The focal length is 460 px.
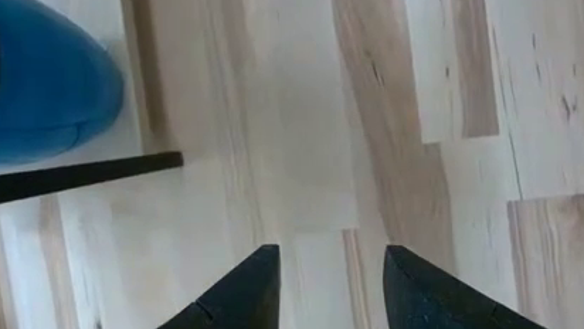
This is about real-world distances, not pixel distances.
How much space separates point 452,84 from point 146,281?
9.68 inches

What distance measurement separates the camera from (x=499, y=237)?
0.885ft

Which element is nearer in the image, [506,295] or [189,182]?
[506,295]

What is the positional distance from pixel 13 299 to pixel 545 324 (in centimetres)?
38.3

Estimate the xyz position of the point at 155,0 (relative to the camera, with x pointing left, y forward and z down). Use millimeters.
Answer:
(93, 317, -111)

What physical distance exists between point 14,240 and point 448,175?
32.4cm

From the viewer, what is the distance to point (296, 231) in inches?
11.81

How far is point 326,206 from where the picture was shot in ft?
0.966

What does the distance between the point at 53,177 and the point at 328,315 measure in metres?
0.186

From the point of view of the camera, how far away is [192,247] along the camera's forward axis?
319 mm

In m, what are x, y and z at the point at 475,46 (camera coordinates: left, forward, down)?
(-0.107, 0.269, -0.069)

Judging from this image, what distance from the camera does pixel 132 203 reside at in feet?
1.077

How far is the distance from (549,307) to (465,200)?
3.11 inches

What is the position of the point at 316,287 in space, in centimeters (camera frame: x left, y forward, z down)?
(-1.6, 29.8, 8.1)

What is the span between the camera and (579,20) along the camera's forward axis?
255 millimetres

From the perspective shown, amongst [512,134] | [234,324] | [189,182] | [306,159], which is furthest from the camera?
[189,182]

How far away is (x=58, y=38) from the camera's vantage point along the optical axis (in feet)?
0.707

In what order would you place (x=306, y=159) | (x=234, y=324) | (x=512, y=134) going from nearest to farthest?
(x=234, y=324), (x=512, y=134), (x=306, y=159)

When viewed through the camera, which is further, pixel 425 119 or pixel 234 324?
pixel 425 119

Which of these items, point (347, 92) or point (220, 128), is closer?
point (347, 92)

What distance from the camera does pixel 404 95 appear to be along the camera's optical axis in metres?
0.280

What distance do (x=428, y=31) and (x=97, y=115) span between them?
196 mm

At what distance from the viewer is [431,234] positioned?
279mm
